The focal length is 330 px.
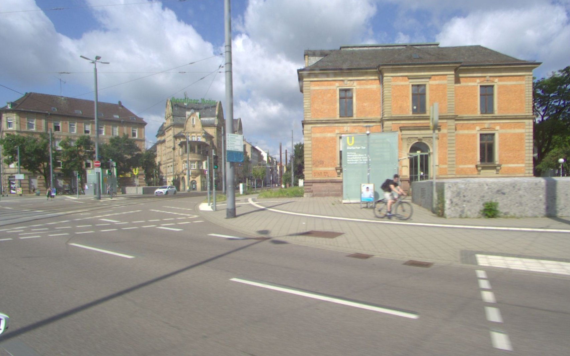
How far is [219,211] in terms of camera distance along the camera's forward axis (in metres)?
18.3

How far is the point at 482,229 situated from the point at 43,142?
7118 centimetres

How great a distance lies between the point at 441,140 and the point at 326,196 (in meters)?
10.9

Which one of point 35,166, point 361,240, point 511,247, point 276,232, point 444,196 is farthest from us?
point 35,166

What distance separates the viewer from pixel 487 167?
2806 cm

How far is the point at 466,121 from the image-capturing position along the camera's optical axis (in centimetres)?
2824

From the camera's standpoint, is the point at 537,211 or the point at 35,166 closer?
the point at 537,211

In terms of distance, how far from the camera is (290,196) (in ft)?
97.0

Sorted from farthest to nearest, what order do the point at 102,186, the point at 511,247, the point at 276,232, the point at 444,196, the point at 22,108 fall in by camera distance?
the point at 22,108 > the point at 102,186 > the point at 444,196 > the point at 276,232 > the point at 511,247

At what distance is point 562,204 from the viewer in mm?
11280

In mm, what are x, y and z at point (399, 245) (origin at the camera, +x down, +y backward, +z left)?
(1664, -8262, -2956)

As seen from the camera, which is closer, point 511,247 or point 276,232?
point 511,247

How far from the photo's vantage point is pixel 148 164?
71555 millimetres

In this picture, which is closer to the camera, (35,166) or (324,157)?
(324,157)

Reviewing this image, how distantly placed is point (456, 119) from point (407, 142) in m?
4.92

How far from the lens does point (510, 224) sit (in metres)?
10.3

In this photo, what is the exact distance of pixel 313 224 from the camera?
12.1 metres

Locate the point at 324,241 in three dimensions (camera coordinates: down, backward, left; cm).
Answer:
(171, -915, -111)

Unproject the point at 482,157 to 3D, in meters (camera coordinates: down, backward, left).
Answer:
(-2.05, -33.06, -20.35)

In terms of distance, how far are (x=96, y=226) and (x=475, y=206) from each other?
14.1 m

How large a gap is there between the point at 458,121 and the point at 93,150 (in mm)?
68555

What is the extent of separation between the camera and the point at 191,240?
9540 mm

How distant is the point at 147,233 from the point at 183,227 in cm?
161
